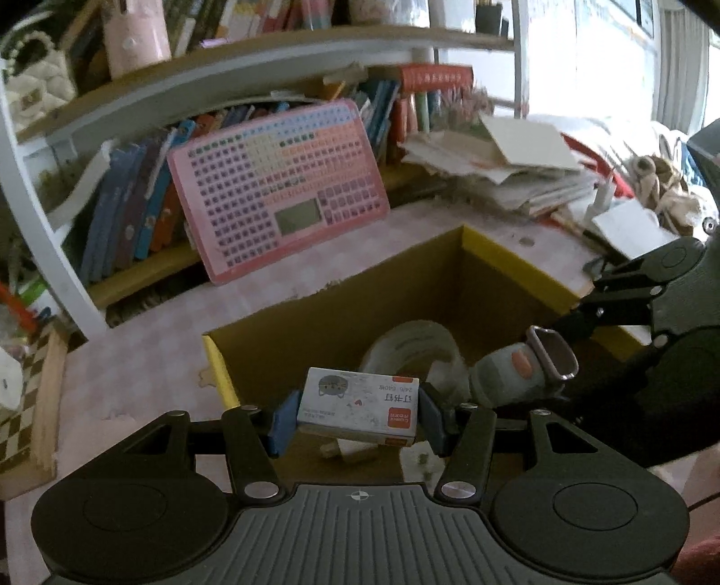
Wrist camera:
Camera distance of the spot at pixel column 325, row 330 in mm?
Around 264 mm

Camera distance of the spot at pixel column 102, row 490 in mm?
Around 48 mm

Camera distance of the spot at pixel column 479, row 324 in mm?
Around 319 mm

